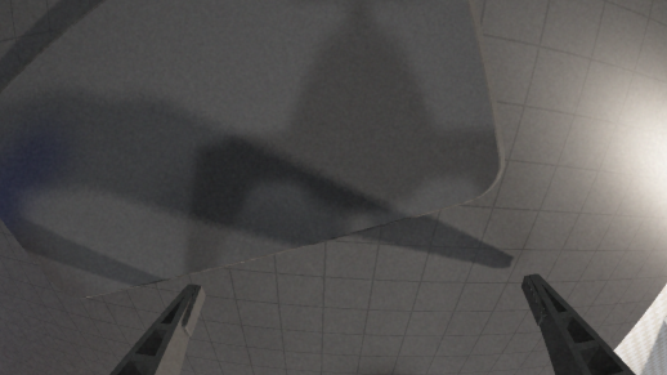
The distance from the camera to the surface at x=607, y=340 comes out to 5.1 inches.
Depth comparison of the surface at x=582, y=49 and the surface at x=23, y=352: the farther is the surface at x=23, y=352.
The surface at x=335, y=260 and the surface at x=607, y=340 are 5.3 inches apart.
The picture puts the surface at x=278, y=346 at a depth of 5.2 inches.
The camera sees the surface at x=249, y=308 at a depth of 4.7 inches.
